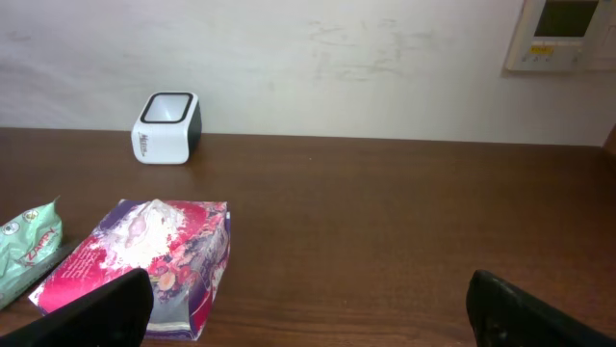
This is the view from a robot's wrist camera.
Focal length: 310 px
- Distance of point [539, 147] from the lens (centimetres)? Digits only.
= 60.7
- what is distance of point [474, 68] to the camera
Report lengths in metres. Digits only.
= 0.555
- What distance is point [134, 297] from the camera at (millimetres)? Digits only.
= 87
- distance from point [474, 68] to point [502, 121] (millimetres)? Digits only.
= 128
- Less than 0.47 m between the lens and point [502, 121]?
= no
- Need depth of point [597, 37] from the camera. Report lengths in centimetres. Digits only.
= 51.1
